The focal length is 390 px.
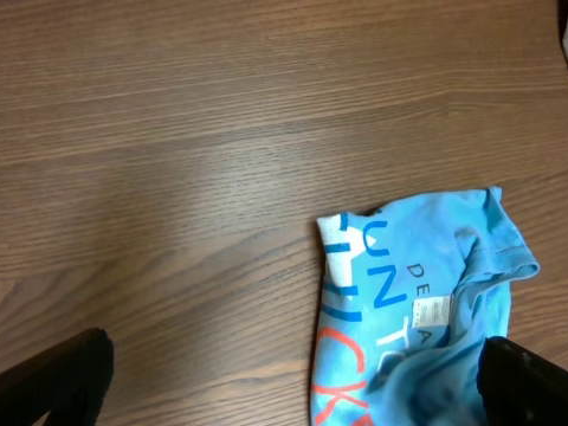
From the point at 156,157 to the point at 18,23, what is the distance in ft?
0.484

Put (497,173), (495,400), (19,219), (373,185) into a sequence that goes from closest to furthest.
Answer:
(495,400)
(19,219)
(373,185)
(497,173)

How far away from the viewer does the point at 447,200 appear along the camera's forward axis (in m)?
0.376

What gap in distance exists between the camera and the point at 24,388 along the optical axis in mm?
68

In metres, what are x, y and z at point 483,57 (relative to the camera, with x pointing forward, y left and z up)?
(0.402, -0.214, 0.167)

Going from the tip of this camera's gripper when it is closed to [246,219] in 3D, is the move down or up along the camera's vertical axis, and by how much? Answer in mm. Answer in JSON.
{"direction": "up", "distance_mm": 28}

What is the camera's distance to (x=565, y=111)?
1.392 feet

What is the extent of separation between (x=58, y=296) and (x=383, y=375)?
0.926ft

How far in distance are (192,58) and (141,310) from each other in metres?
0.220

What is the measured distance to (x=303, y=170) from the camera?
35.7cm

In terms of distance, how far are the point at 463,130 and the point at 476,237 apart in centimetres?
11.4

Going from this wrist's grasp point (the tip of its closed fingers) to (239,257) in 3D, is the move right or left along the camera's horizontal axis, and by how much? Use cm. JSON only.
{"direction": "left", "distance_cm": 4.2}

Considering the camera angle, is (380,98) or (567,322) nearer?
(380,98)

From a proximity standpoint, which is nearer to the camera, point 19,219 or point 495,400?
point 495,400

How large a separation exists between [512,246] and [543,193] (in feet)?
0.336

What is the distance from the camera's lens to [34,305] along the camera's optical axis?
0.308m

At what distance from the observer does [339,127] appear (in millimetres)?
366

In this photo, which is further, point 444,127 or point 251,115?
point 444,127

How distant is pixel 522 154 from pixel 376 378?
287mm

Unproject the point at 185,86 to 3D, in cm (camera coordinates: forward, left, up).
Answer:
(33.6, 8.5, 10.9)

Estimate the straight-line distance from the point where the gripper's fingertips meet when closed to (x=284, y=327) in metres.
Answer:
0.265

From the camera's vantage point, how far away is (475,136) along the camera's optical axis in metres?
0.398

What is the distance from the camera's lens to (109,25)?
32.4 cm

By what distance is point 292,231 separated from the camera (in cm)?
35.4

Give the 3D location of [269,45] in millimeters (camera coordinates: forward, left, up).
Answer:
(353, 13, 154)

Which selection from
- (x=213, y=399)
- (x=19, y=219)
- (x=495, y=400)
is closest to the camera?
(x=495, y=400)

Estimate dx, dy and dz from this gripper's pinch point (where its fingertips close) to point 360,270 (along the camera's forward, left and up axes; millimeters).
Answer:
(230, -62, -15)
